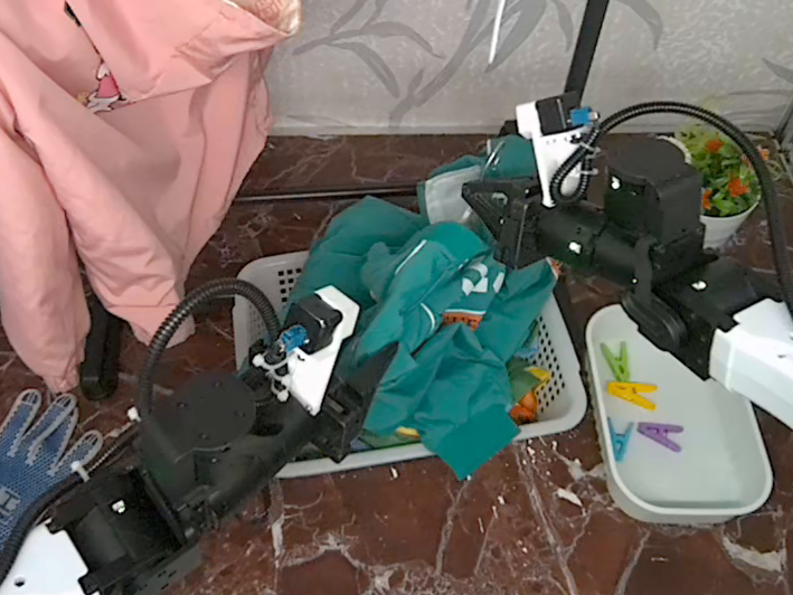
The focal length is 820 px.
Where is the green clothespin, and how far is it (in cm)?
(621, 372), 96.7 cm
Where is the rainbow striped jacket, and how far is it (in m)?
(525, 379), 0.880 m
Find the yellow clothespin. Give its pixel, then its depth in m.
(621, 388), 0.951 m
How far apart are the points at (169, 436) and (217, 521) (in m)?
0.100
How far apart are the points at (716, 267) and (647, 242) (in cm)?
6.3
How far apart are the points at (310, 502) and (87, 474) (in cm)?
35.4
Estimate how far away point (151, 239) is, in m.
0.758
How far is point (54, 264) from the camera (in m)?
0.715
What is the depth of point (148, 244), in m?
0.756
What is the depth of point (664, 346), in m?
0.597
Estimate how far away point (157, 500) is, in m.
0.568
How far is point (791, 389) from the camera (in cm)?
52.7
